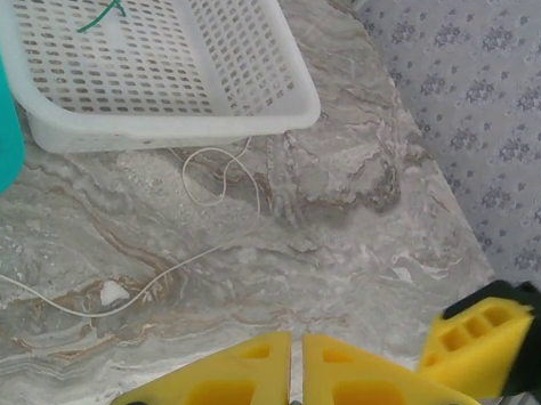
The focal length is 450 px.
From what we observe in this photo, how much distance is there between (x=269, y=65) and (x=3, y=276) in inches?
11.65

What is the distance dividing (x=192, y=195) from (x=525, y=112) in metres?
0.570

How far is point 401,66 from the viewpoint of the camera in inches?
32.88

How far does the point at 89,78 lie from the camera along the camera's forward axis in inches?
15.94

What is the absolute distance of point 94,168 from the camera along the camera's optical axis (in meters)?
0.380

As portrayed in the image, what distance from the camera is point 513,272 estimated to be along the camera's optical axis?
75.2 centimetres

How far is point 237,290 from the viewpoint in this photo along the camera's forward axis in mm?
413

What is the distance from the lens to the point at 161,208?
1.320 feet

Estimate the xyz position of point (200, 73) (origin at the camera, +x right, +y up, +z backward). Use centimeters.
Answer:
(-7.7, 14.1, -49.0)

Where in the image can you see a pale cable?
[159, 275]

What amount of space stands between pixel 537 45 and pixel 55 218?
70.8cm

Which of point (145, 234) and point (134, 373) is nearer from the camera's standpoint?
point (134, 373)

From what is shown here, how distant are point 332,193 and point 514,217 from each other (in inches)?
15.13

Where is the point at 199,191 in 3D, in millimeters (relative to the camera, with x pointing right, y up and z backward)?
(-68, 11, -434)

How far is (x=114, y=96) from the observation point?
0.414 metres

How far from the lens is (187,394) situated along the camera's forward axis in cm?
6.9

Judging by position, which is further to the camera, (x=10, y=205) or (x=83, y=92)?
(x=83, y=92)

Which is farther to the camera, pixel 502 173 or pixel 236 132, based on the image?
pixel 502 173
